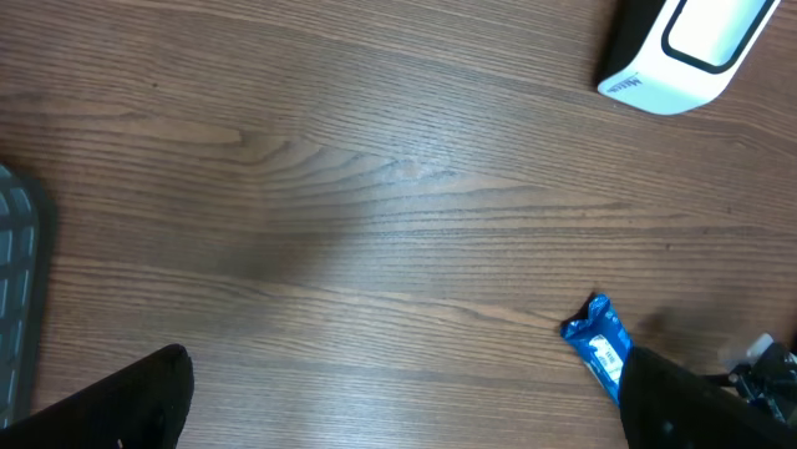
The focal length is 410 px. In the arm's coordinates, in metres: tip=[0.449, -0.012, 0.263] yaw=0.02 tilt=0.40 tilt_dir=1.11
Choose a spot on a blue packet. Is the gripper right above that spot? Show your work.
Blue packet: pixel (593, 331)
Where the gripper would land: (341, 233)
Offset right in the picture ≈ 0.246 m
Offset up in the picture ≈ -0.100 m
Picture right, in the arm's axes = (cos(yaw), sin(yaw)) = (cos(0.02), sin(0.02)) = (1.000, 0.020)
Picture up, in the arm's axes = (-sin(yaw), cos(yaw)) = (-0.020, 1.000)
Move = offset right × picture right + offset up × picture up = 0.246 × (1.000, 0.020) + (-0.100) × (-0.020, 1.000) = (0.248, -0.095) m
Goal = tip + move = (0.449, -0.012) + (0.248, -0.095) = (0.697, -0.107) m
Length of the move = √(0.248² + (-0.095)²) = 0.266 m
Lined up (within 0.02 m)? 0.266 ≥ 0.02, so no
